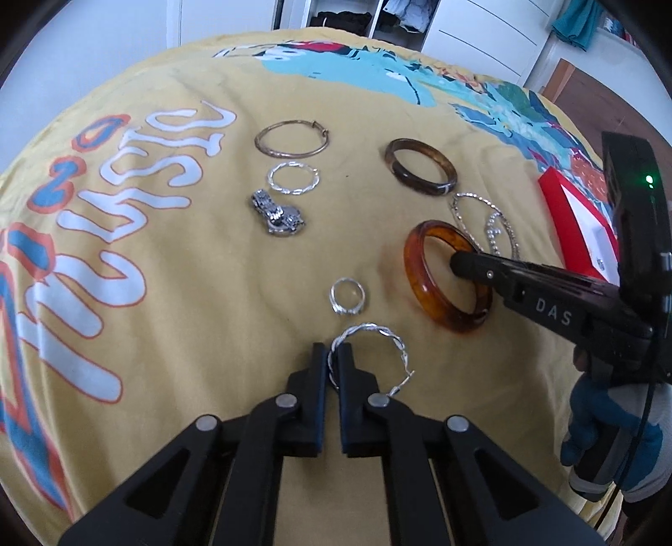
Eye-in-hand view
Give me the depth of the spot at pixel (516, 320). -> The spot at pixel (516, 320) sits about 15.3 centimetres away.
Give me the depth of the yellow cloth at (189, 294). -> The yellow cloth at (189, 294) sits about 11.5 centimetres away.
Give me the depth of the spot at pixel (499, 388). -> The spot at pixel (499, 388) sits about 12.4 centimetres away.
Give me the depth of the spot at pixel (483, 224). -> The spot at pixel (483, 224) sits about 19.8 centimetres away.
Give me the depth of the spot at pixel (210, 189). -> The spot at pixel (210, 189) sits about 15.6 centimetres away.
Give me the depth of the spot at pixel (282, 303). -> The spot at pixel (282, 303) sits about 12.7 centimetres away.
